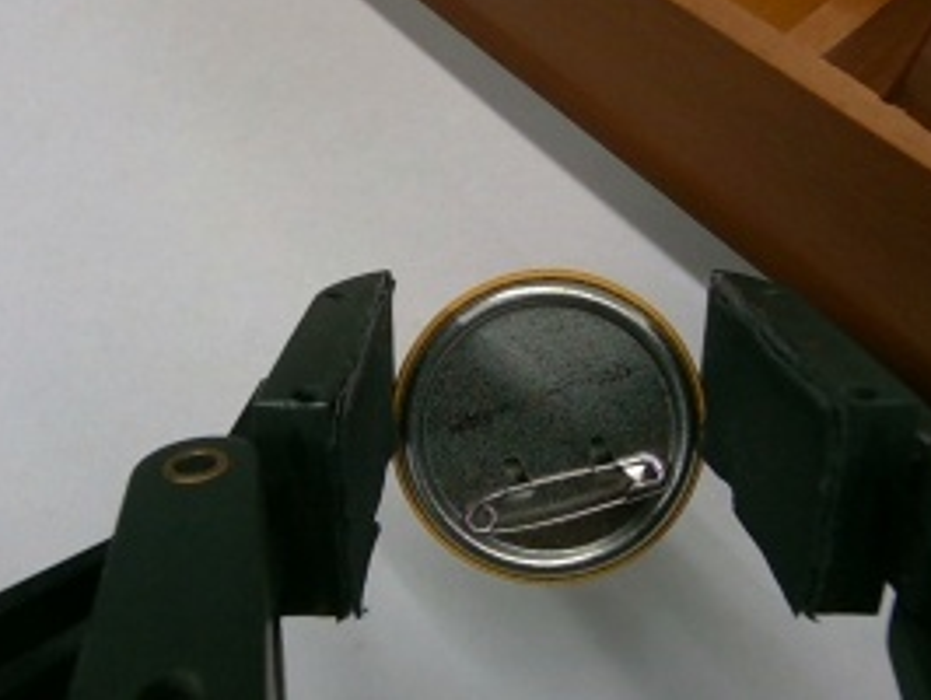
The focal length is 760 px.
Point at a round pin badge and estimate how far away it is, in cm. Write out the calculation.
Location: (551, 393)
Opposite edges: (549, 271), (549, 579)
Apparent size = 579 - 271 = 308 px
True size: about 3.7 cm
Distance from the camera = focal length * true size / apparent size = 760 * 3.7 / 308 = 9.1 cm
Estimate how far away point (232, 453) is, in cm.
6.7
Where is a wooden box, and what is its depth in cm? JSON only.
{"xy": [890, 50], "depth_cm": 14.9}
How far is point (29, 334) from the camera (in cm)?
16.4
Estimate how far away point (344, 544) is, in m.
0.07
